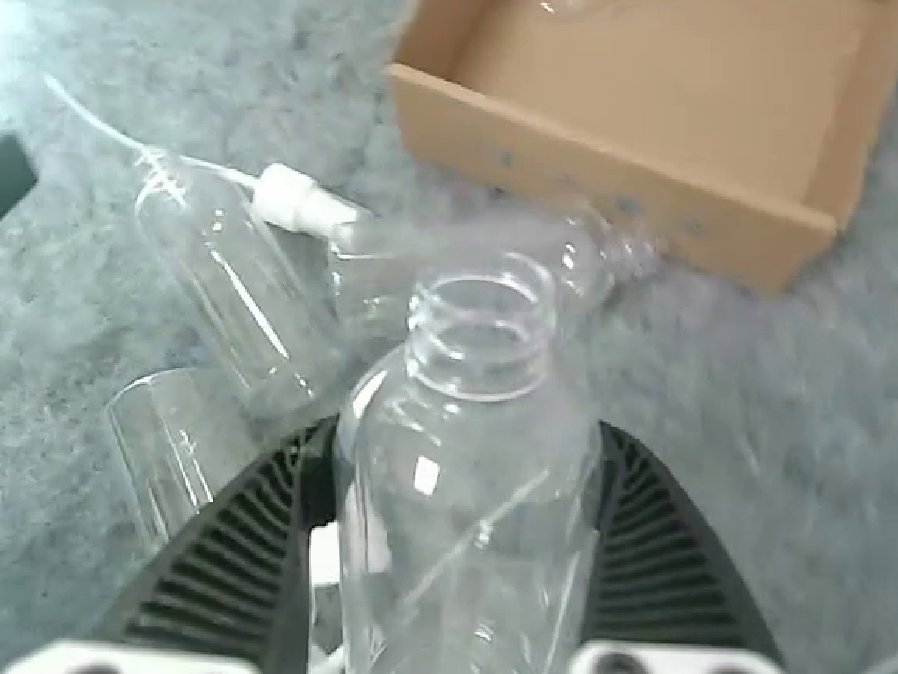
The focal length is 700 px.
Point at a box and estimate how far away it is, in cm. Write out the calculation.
Pixel: (608, 173)
Endpoints: (400, 122), (880, 122)
Size in the image = 880 − 400 = 480 px
Physical size ≈ 17.3 cm
Depth = focal length × physical size / size in the image = 700 × 17.3 / 480 = 25.2 cm
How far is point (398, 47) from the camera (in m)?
0.261
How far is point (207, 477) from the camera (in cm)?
25.7
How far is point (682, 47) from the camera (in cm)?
31.7
